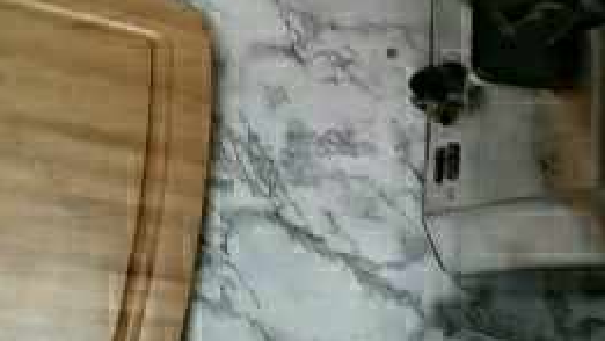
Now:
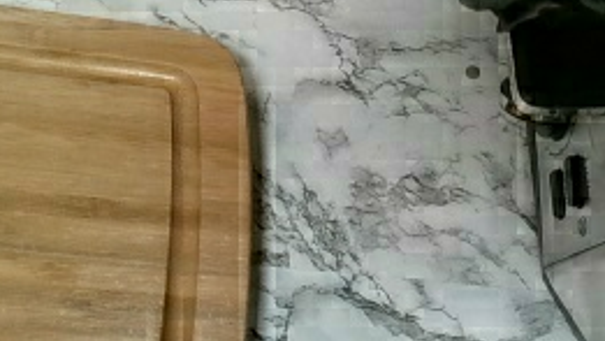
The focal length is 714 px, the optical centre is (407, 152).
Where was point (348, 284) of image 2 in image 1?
[277, 209]
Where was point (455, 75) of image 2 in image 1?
[378, 54]
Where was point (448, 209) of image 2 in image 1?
[359, 160]
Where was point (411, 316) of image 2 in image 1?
[322, 238]
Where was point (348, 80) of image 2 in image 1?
[293, 47]
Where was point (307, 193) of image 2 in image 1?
[251, 136]
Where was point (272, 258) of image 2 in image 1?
[220, 184]
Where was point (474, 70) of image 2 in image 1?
[392, 52]
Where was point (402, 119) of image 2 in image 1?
[332, 85]
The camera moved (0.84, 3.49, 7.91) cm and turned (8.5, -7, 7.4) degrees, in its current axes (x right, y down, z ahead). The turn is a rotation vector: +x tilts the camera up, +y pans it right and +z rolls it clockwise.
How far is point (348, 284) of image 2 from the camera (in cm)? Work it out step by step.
Match in image 1: (277, 209)
Lens distortion: small
With the camera's turn undone = (277, 209) rotated by (-8.5, 7, -7.4) degrees = (379, 327)
Parallax in y = 327 - 284 = 43 px
Pixels from centre = 327 - 152 = 175 px
Depth = (focal length * move down - pixels from centre * move ahead) / parallax = (714 * 3.49 - 175 * 7.91) / 43 = (2491.86 - 1384.25) / 43 = 1107.61 / 43 = 25.8 cm
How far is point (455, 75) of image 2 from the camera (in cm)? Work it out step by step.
Match in image 1: (378, 54)
Lens distortion: small
With the camera's turn undone = (378, 54) rotated by (-8.5, 7, -7.4) degrees = (460, 159)
Parallax in y = 159 - 75 = 84 px
Pixels from centre = 159 - 152 = 7 px
Depth = (focal length * move down - pixels from centre * move ahead) / parallax = (714 * 3.49 - 7 * 7.91) / 84 = (2491.86 - 55.37) / 84 = 2436.49 / 84 = 29.0 cm
